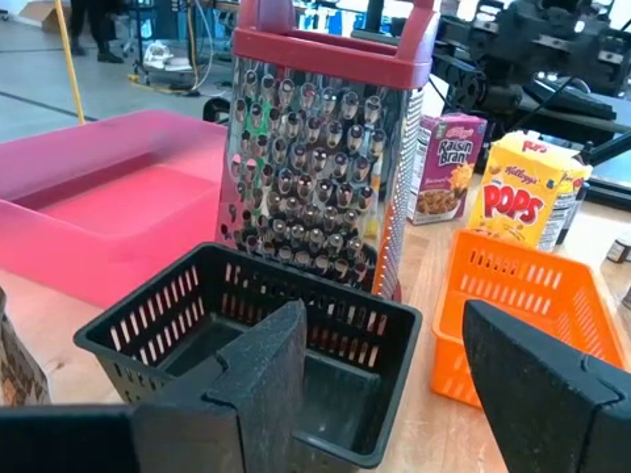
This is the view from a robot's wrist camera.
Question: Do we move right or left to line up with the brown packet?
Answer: Left.

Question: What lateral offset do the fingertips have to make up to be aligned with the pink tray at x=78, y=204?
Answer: 271 millimeters to the left.

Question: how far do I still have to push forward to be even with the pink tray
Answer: ~305 millimeters.

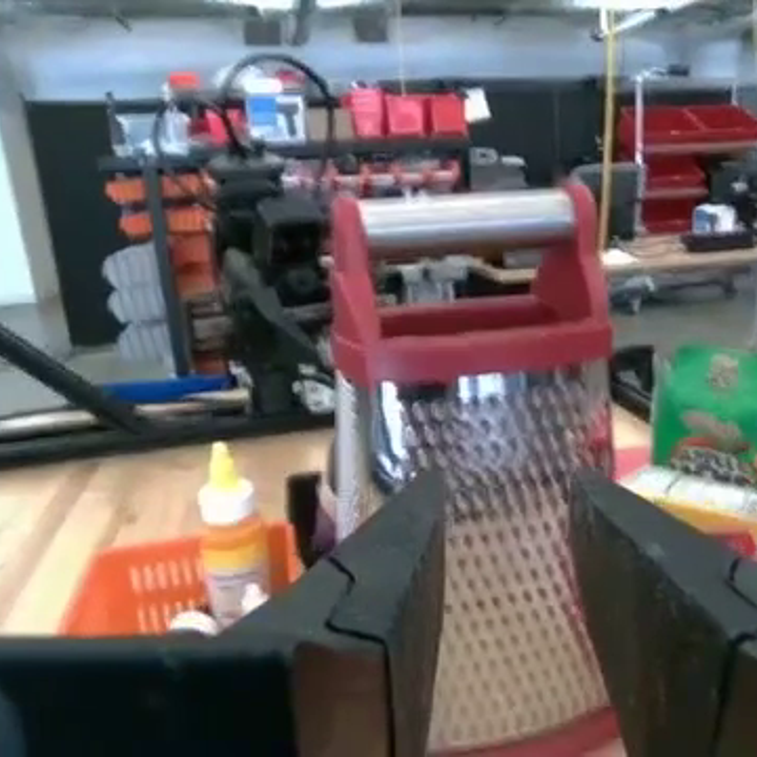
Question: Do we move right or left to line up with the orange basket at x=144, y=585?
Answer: Left.

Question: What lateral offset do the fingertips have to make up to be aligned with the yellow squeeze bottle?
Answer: 118 millimeters to the left.

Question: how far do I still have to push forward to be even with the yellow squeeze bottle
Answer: ~209 millimeters.

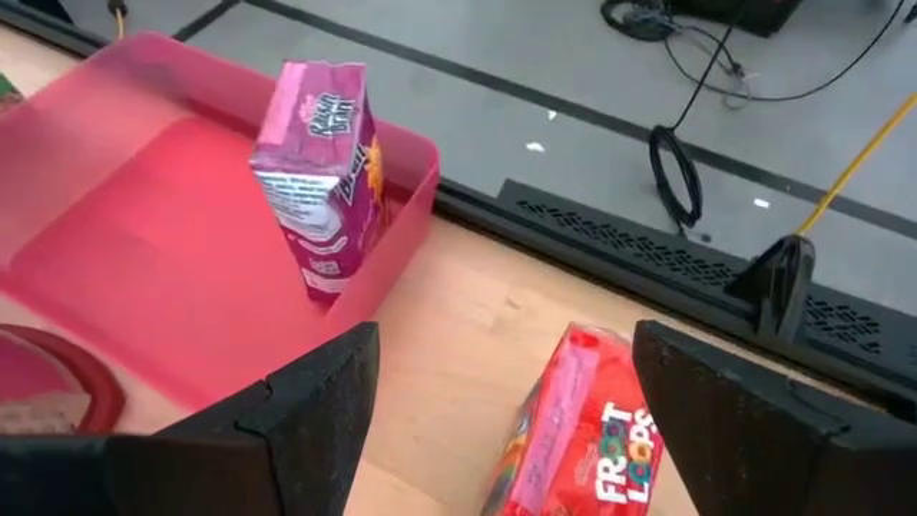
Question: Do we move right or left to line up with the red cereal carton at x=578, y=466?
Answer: Right.

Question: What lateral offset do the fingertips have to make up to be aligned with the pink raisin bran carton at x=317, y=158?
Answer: 71 millimeters to the left.

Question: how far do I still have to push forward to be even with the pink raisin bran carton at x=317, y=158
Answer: ~100 millimeters.

